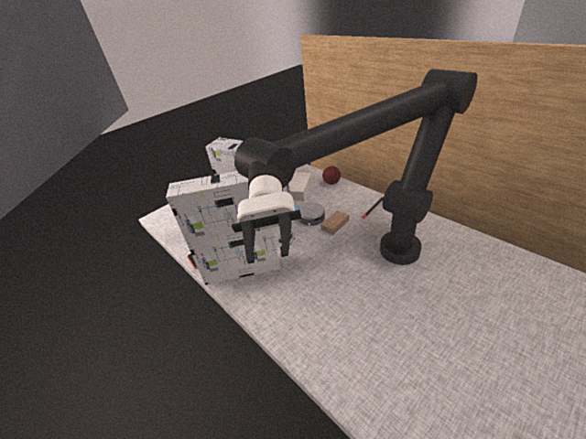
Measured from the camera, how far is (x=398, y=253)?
2.534ft

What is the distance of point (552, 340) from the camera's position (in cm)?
60.0

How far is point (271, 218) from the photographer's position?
1.485 ft

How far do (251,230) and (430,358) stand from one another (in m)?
0.445

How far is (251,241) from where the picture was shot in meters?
0.430

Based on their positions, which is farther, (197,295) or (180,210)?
(197,295)

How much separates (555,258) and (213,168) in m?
1.095

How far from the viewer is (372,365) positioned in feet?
1.969

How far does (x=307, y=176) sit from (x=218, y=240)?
19.33 inches

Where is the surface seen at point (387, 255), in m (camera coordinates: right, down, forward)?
(0.244, 0.093, 0.788)

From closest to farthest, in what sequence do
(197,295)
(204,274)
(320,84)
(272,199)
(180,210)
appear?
(272,199), (180,210), (204,274), (320,84), (197,295)

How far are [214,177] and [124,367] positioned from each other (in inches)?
58.98

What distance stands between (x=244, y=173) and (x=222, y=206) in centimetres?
13.4

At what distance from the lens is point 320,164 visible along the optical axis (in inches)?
61.88

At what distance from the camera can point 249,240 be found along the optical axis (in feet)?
1.414

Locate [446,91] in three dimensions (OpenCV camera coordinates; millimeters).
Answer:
(305, -256, 609)

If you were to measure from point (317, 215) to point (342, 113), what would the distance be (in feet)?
1.948

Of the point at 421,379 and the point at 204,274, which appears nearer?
the point at 421,379

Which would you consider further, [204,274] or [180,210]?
[204,274]

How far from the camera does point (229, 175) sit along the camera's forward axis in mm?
672

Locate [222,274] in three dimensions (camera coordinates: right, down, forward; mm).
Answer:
(-184, 144, 794)

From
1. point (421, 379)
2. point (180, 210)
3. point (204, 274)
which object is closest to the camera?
point (421, 379)

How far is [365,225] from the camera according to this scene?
922 millimetres
